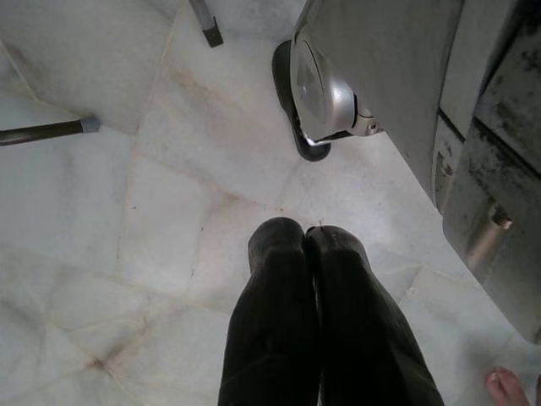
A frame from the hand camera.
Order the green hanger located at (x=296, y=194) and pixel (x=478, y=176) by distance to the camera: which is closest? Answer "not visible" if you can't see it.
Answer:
not visible
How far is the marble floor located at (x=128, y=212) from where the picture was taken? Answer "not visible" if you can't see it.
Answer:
Maybe 628 mm.
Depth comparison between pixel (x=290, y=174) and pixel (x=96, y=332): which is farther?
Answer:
Pixel (x=96, y=332) is farther.
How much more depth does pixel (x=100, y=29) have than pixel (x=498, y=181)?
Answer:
My estimate is 414 mm.
